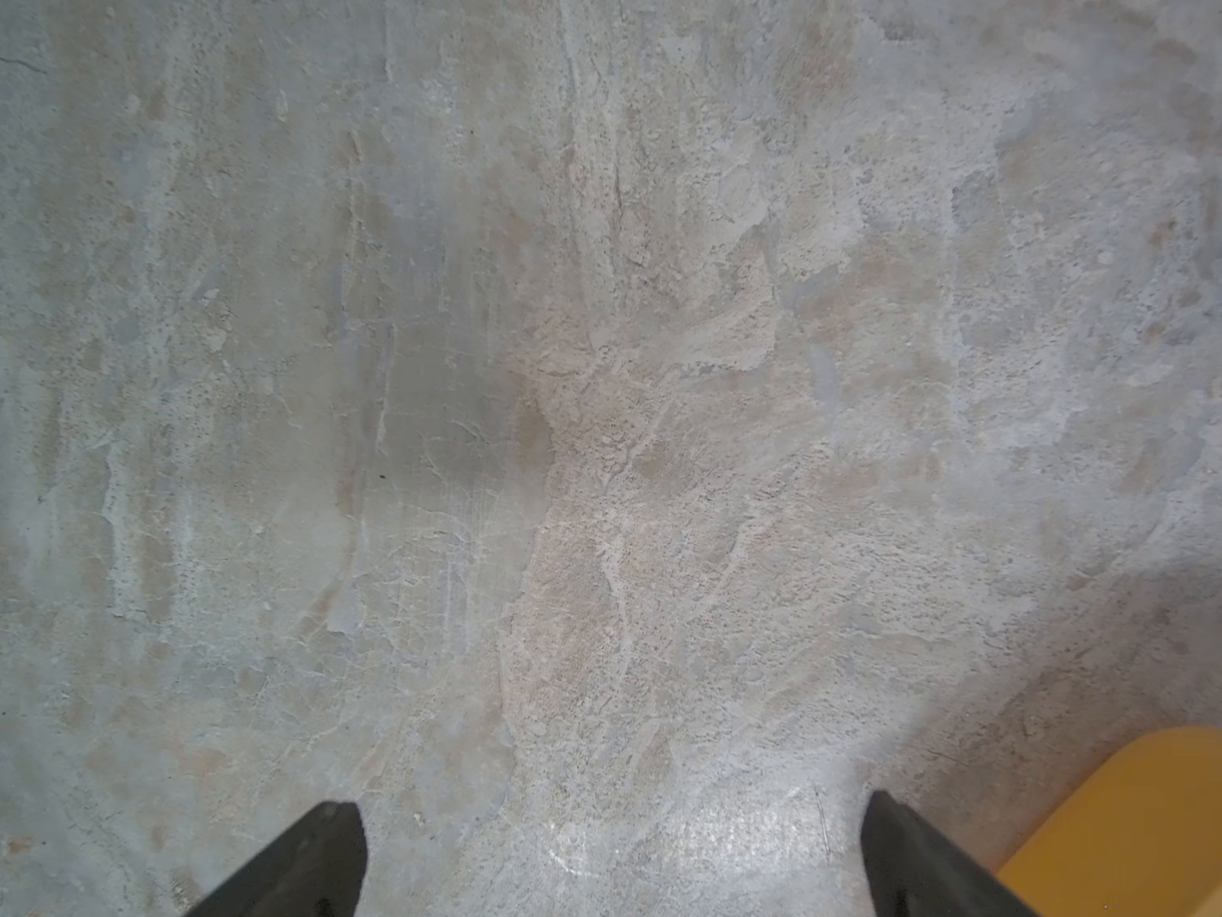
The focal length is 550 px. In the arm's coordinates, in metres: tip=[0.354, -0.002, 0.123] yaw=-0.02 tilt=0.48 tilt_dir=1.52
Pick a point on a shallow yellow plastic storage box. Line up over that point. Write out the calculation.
Shallow yellow plastic storage box: at (1198, 805)
Going straight down, the gripper lands at: (615, 655)
Gap right in the picture ≈ 0.171 m
Gap up in the picture ≈ -0.032 m
Picture right, in the arm's axes = (cos(yaw), sin(yaw)) = (cos(-0.02), sin(-0.02)) = (1.000, -0.020)
Picture up, in the arm's axes = (-sin(yaw), cos(yaw)) = (0.020, 1.000)
Move = gap right × picture right + gap up × picture up = 0.171 × (1.000, -0.020) + (-0.032) × (0.020, 1.000) = (0.170, -0.035) m
Target = tip + move = (0.354, -0.002) + (0.170, -0.035) = (0.524, -0.037) m
Distance to move = √(0.170² + (-0.035)²) = 0.174 m
Already lined up (within 0.02 m)? 0.174 ≥ 0.02, so no
